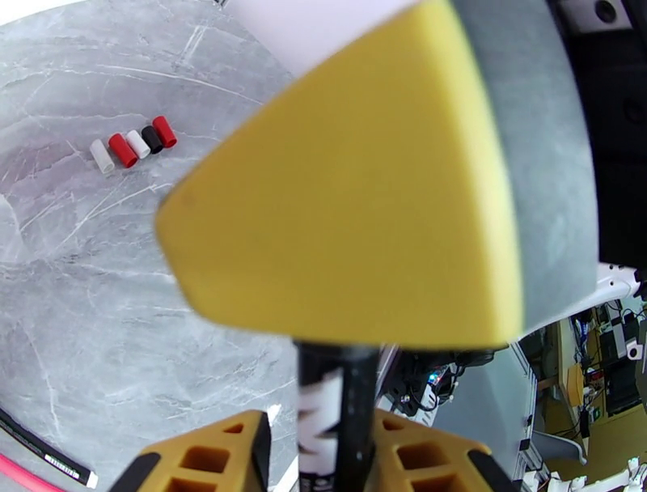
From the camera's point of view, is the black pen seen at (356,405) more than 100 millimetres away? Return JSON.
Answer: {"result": false}
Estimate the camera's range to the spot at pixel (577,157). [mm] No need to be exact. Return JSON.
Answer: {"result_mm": 32}
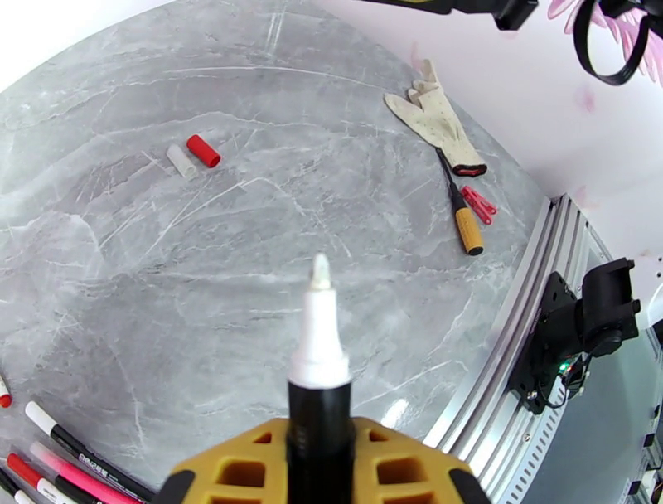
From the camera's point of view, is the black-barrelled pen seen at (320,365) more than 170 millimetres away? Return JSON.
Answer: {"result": false}
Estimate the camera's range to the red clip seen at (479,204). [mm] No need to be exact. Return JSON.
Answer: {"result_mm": 396}
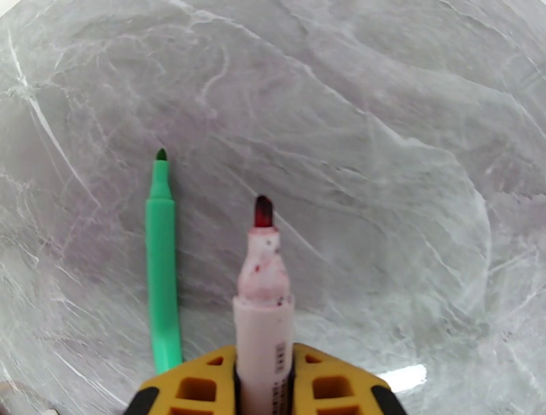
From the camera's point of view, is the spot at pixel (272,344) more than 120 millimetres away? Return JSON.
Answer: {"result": false}
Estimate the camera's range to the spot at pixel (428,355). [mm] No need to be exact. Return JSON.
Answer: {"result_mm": 133}
